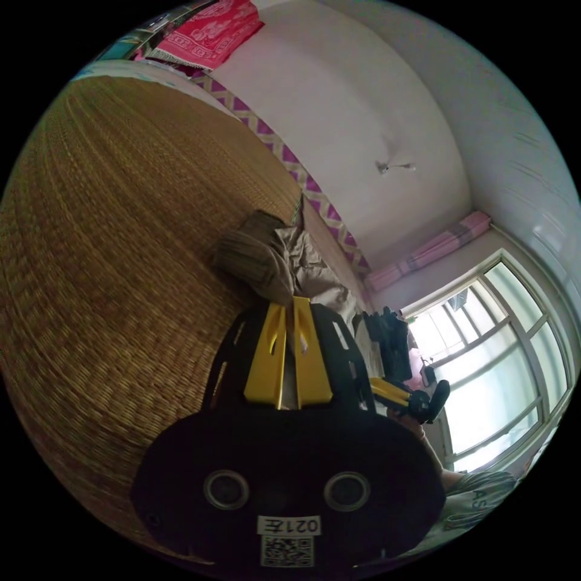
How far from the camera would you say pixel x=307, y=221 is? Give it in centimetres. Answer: about 100.7 centimetres
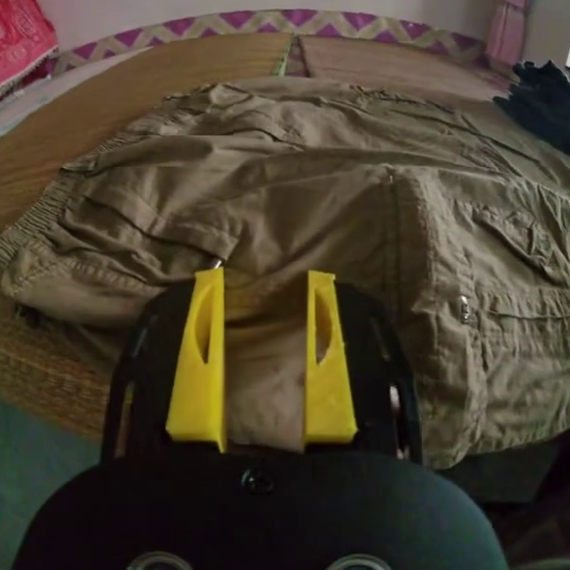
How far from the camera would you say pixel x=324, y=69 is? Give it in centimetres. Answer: about 77.2 centimetres
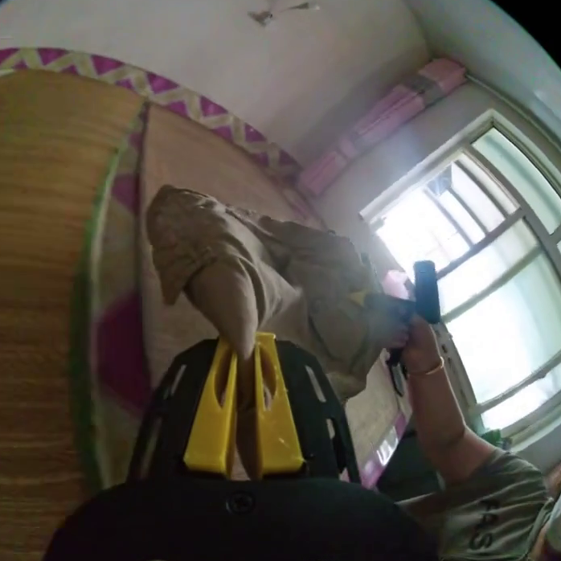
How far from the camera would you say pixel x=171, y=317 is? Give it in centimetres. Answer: about 29.2 centimetres
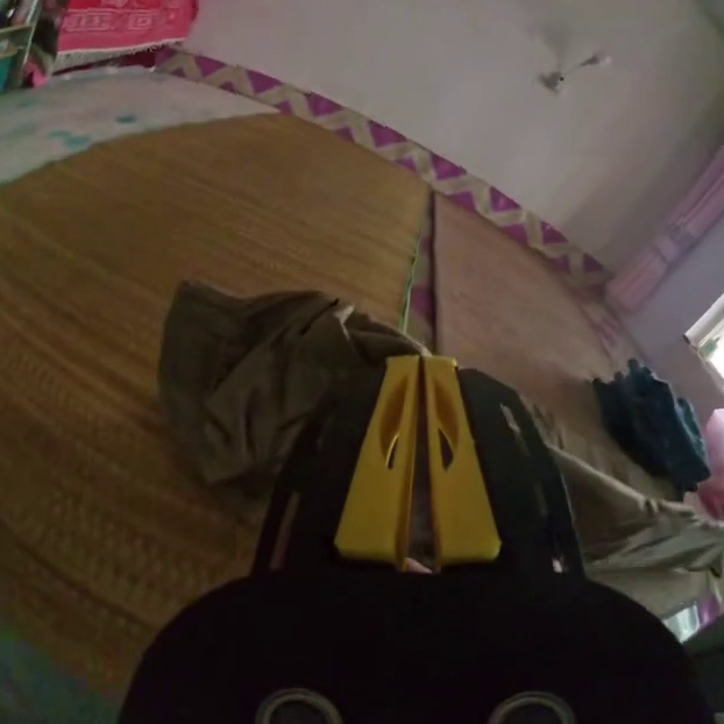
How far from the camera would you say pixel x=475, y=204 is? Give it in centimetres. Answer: about 189.3 centimetres
